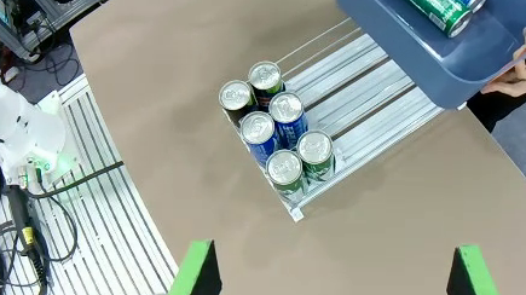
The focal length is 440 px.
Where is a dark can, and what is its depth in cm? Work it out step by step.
Pixel: (259, 133)
Opposite edges: (248, 144), (275, 128)
Size in pixels = sqrt((275 - 248)^2 + (144 - 128)^2) = 31 px
Physical size ≈ 4.6 cm
Distance from the camera = focal length * physical size / size in pixels = 440 * 4.6 / 31 = 65.3 cm
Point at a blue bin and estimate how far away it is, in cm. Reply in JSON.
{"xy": [485, 61], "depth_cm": 60.0}
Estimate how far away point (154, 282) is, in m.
0.822
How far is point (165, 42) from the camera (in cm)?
86.7
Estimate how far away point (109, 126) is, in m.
0.805
